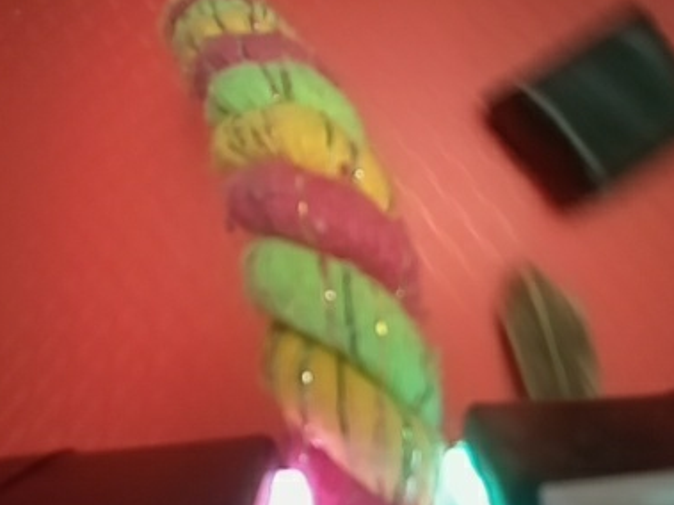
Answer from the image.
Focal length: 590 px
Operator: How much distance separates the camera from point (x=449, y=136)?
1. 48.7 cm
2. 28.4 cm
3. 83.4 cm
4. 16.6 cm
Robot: 4
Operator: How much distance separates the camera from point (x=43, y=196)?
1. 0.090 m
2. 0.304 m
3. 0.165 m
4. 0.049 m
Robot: 3
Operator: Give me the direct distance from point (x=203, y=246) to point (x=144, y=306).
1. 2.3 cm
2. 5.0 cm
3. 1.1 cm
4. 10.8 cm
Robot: 1
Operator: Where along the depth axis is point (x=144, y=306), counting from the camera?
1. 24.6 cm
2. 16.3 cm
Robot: 2
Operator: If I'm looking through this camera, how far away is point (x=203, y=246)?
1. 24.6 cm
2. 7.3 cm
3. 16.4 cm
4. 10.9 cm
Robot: 3
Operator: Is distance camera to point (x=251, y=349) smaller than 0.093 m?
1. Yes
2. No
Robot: 2
